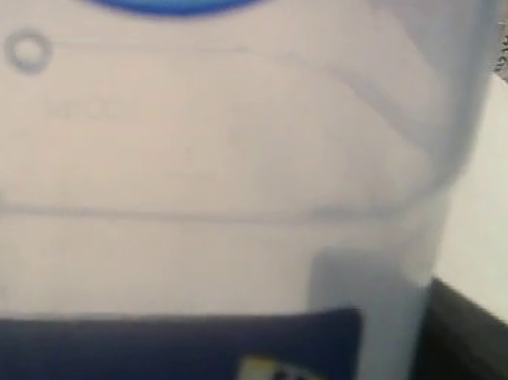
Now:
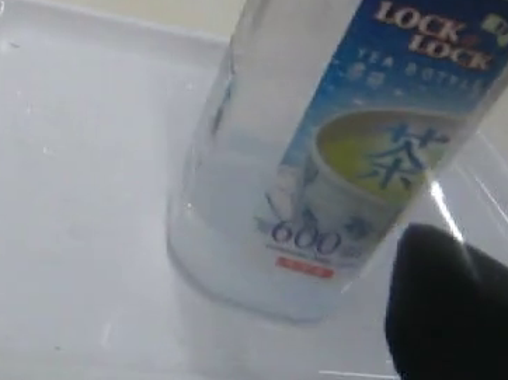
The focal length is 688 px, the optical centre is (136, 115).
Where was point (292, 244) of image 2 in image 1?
out of view
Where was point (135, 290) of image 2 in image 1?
out of view
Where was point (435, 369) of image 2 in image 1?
on the gripper
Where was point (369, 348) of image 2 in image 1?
out of view
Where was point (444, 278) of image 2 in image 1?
on the gripper
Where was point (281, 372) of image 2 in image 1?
out of view
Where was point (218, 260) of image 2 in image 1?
out of view
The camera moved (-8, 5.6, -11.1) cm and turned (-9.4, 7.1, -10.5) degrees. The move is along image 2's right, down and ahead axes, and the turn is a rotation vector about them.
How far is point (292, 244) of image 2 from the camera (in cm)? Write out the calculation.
In image 1: out of view, so can't triangulate
Depth ~ 19.3 cm
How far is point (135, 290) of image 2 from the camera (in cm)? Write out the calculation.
In image 1: out of view, so can't triangulate
Depth ~ 20.0 cm
